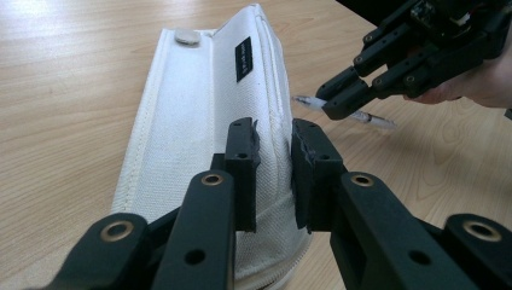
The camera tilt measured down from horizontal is 47°.
